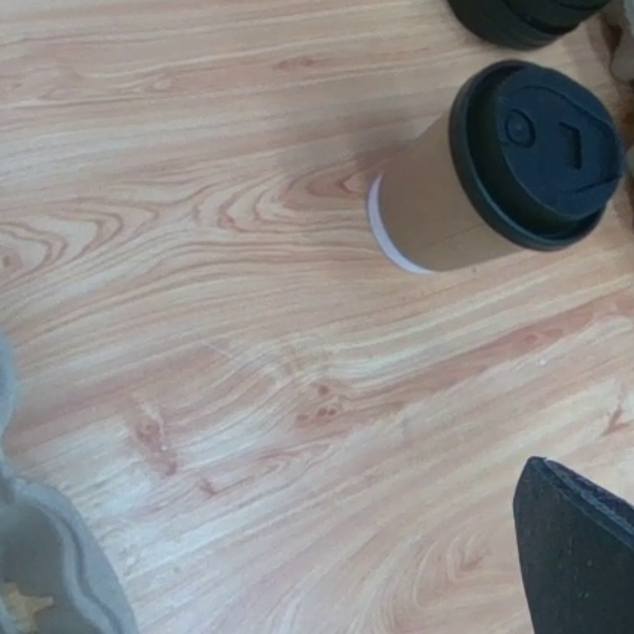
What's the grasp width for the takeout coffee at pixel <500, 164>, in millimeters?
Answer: The breadth of the takeout coffee at pixel <500, 164> is about 80 mm.
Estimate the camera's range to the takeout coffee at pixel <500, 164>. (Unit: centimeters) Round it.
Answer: From where the picture was taken, the takeout coffee at pixel <500, 164> is about 41 cm away.
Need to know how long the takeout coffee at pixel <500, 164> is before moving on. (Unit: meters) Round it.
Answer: Along its longest axis, the takeout coffee at pixel <500, 164> measures 0.11 m.
